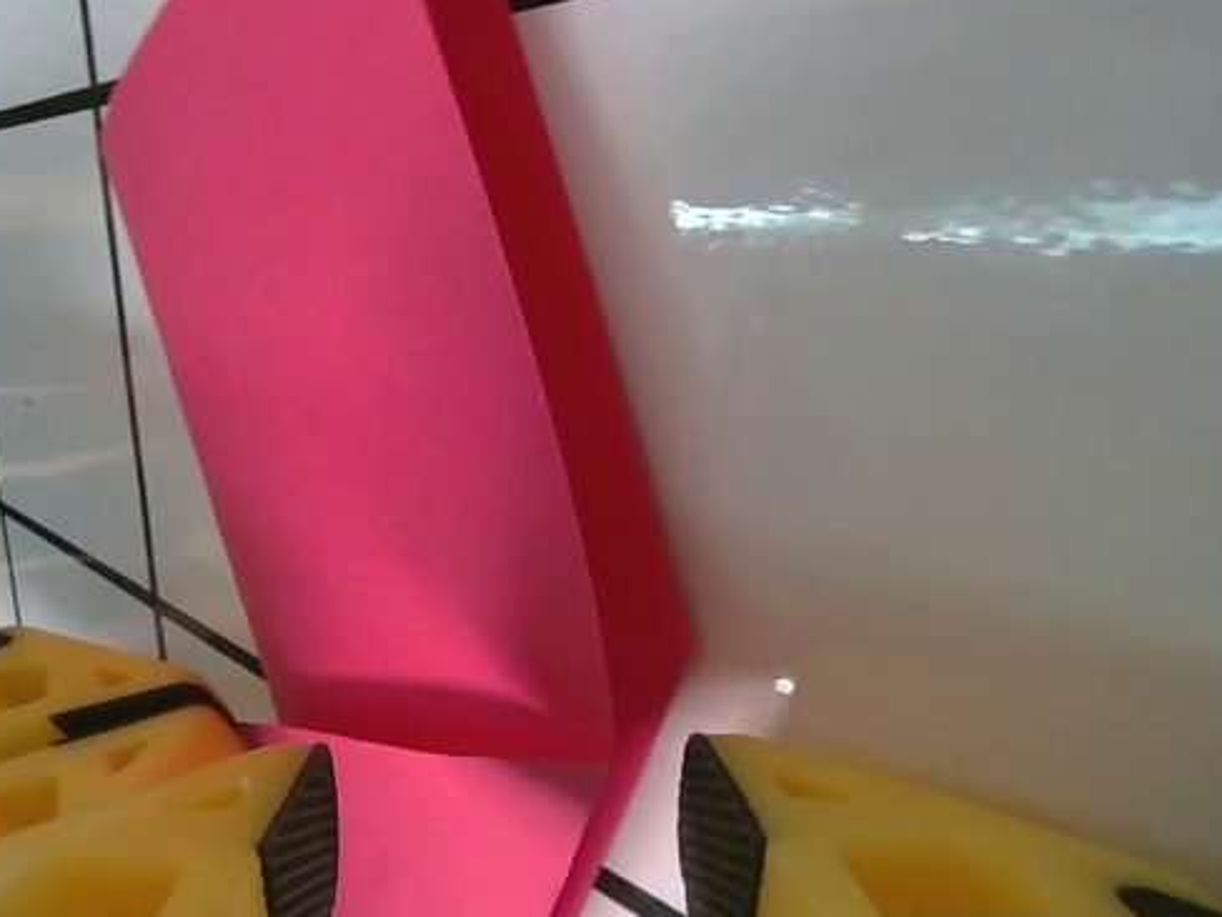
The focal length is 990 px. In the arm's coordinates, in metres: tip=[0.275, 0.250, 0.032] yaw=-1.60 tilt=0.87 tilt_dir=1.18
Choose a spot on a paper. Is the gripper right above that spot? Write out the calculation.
Paper: pixel (334, 176)
Going straight down, the gripper lands at: (596, 746)
Error right in the picture ≈ -0.039 m
Error up in the picture ≈ 0.059 m
Picture right, in the arm's axes = (cos(yaw), sin(yaw)) = (cos(-1.60), sin(-1.60)) = (-0.029, -1.000)
Picture up, in the arm's axes = (-sin(yaw), cos(yaw)) = (1.000, -0.029)
Move = error right × picture right + error up × picture up = -0.039 × (-0.029, -1.000) + 0.059 × (1.000, -0.029) = (0.060, 0.037) m
Target = tip + move = (0.275, 0.250) + (0.060, 0.037) = (0.335, 0.287) m
Distance to move = √(0.060² + 0.037²) = 0.070 m
Lined up (within 0.02 m)? 0.070 ≥ 0.02, so no
